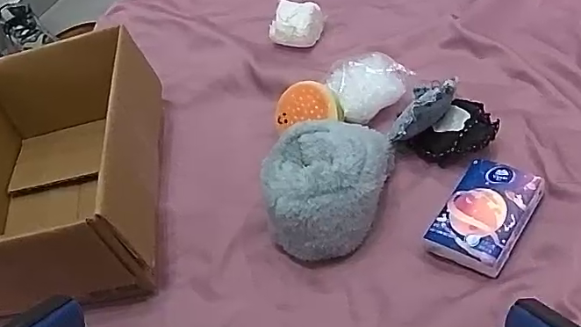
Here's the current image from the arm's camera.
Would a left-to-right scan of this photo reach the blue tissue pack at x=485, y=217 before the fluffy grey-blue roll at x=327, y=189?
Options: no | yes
no
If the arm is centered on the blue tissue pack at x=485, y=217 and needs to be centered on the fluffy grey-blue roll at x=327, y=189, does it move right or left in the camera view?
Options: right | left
left
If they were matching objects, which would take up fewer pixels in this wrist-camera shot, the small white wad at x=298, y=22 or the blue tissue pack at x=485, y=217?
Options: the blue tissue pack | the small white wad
the small white wad
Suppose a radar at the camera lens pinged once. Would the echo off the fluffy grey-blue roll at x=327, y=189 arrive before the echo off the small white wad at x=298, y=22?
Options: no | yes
yes
